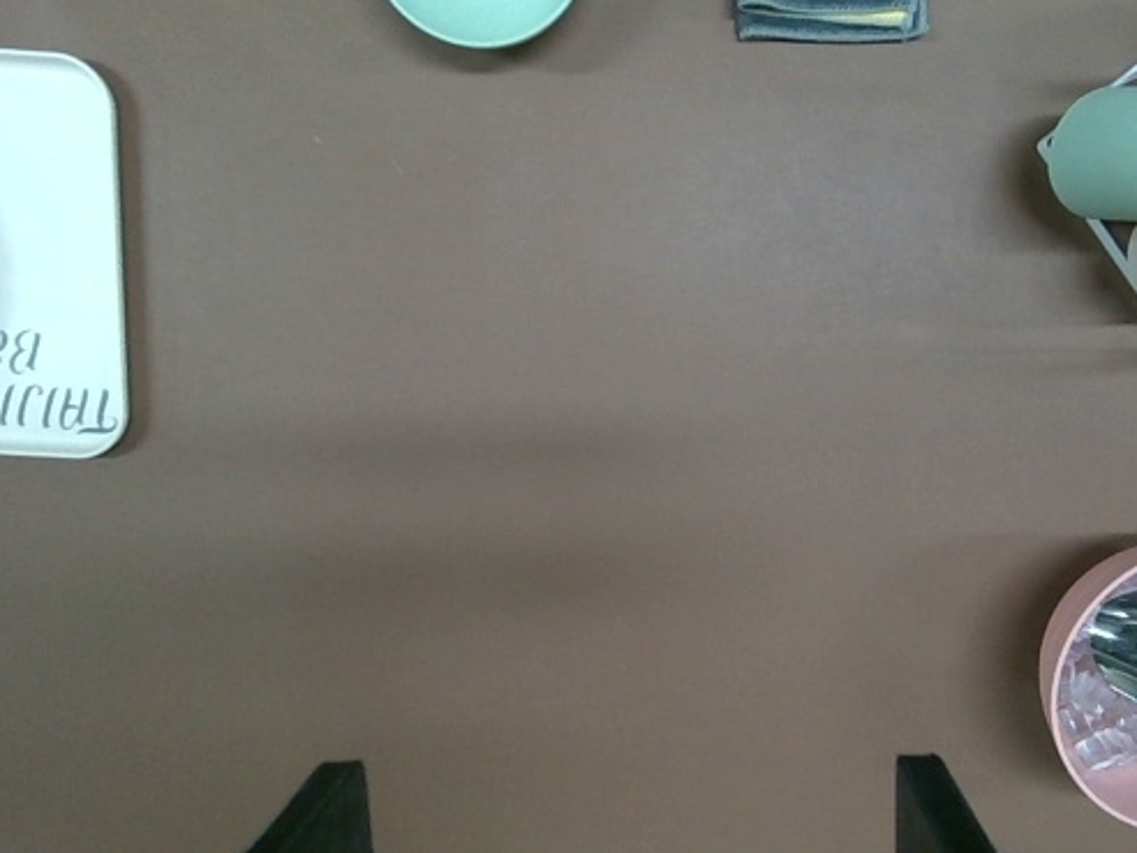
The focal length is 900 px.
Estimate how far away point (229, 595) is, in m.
0.636
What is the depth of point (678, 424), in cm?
62.2
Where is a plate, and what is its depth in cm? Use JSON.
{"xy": [38, 366], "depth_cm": 60.8}
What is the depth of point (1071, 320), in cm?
61.5
